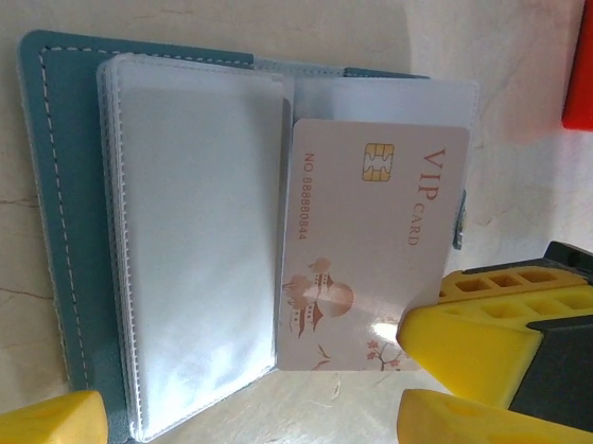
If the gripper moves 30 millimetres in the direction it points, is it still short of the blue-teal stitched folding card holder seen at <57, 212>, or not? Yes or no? no
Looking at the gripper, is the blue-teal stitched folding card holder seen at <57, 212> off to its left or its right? That's left.
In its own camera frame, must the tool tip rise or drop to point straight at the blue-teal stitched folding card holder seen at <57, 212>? Up, as the camera sees it.
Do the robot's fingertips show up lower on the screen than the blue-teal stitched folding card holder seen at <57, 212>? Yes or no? Yes.
